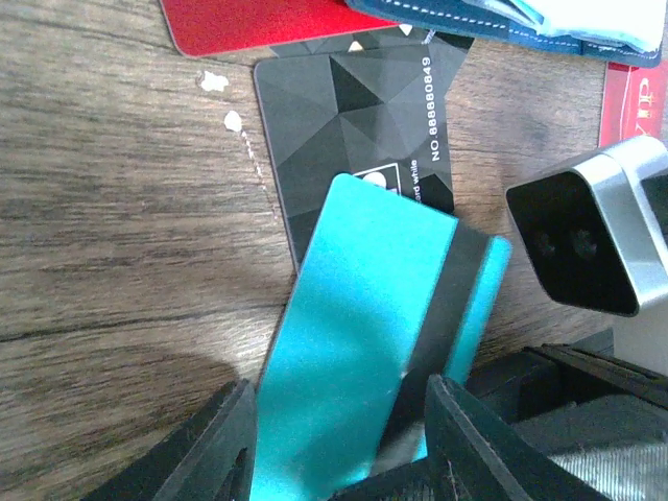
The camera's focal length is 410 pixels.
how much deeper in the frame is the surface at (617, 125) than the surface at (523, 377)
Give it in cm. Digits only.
2.5
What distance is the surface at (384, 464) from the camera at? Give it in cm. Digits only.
10.9
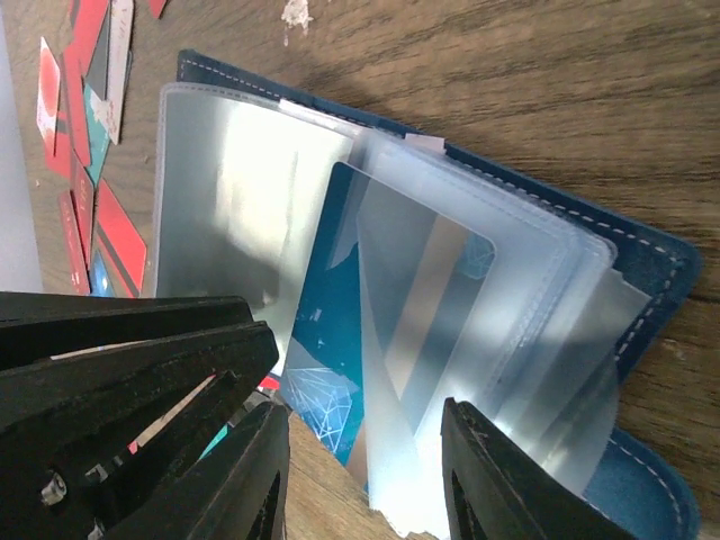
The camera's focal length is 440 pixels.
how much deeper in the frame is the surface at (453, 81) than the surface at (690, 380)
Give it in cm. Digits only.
2.6
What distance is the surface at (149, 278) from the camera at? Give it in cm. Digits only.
27.2
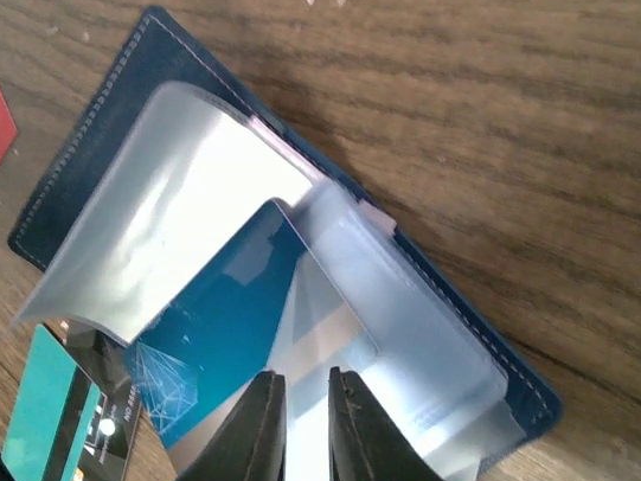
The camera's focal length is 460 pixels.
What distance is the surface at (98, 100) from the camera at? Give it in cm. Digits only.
14.3
